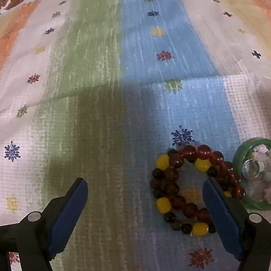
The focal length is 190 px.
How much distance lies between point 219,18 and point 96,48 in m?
0.22

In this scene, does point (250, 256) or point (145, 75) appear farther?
point (145, 75)

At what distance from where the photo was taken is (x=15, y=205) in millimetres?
156

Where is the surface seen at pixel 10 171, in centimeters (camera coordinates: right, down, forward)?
(-14.3, 4.1, 17.3)

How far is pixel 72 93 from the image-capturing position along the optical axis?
0.21 meters

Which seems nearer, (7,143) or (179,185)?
(179,185)

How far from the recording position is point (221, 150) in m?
0.17

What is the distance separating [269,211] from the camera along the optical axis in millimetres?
134

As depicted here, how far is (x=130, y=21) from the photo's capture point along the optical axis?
0.855 feet

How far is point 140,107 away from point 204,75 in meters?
0.09

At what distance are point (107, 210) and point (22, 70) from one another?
24.6cm

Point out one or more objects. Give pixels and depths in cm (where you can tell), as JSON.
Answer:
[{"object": "green bangle", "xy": [264, 175]}, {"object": "striped bedspread", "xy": [88, 61], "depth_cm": 23.0}]

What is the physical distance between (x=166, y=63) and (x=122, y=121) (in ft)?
0.31

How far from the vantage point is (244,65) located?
0.662 feet

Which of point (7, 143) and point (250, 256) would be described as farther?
point (7, 143)

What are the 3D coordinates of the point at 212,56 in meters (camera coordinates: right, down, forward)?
(0.101, -0.104, 0.213)

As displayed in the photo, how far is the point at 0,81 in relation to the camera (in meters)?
0.24

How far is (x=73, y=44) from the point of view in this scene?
0.821 feet
